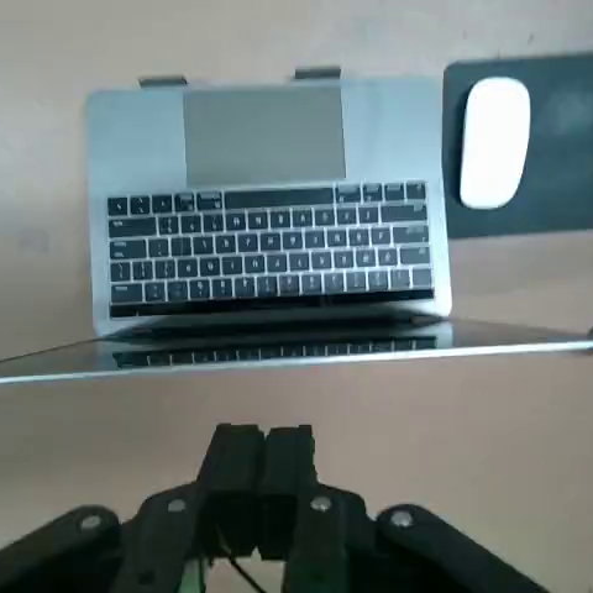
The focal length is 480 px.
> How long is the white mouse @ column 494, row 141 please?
0.115 meters
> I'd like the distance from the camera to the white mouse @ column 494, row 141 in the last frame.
0.424 meters
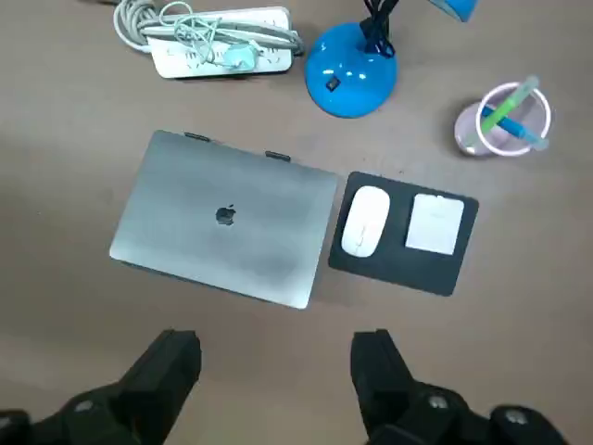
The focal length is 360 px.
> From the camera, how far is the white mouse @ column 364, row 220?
0.552 meters
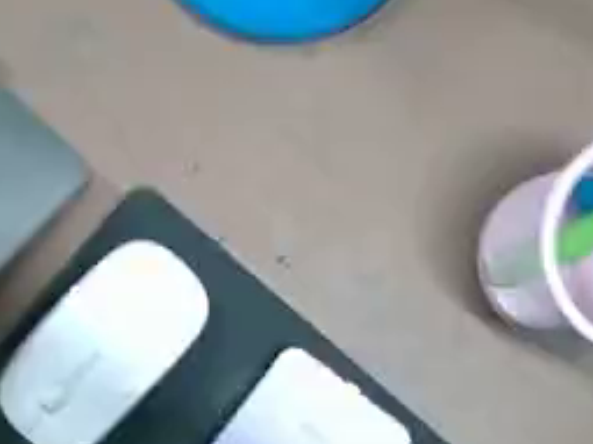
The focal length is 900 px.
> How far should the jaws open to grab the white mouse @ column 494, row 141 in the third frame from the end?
0.061 meters
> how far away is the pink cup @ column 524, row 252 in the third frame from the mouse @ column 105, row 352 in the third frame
0.177 meters
